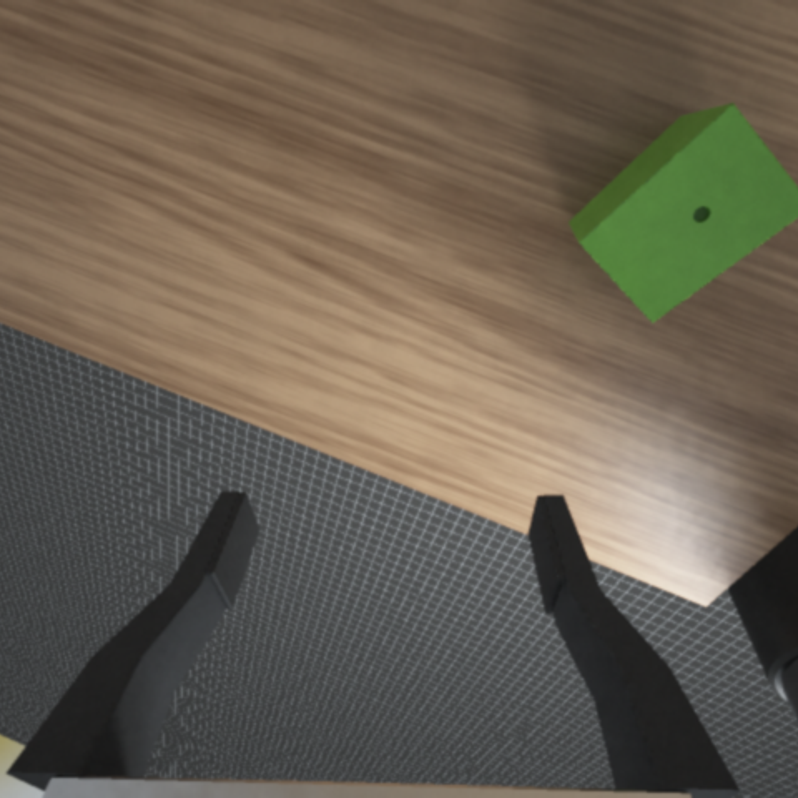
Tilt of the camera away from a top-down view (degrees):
33
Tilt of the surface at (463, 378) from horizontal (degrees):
0
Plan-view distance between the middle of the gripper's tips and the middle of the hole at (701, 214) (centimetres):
12.3
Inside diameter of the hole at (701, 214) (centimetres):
0.6
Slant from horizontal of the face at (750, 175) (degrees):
0
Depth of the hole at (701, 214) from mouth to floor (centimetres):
0.4
